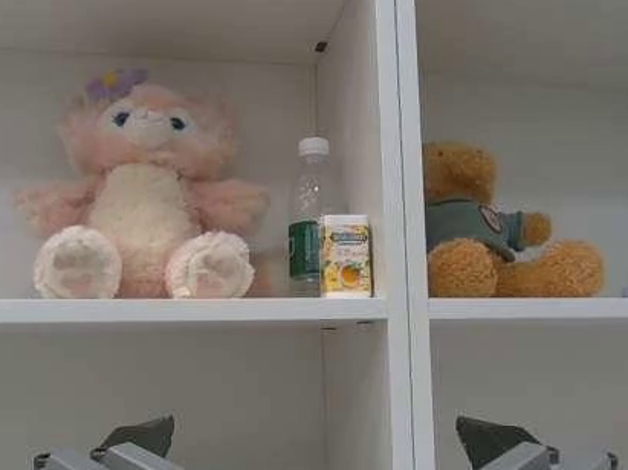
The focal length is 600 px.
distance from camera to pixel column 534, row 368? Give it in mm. 792 mm
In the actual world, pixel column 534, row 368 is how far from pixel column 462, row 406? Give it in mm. 115 mm
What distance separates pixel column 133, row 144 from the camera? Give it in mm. 609 mm
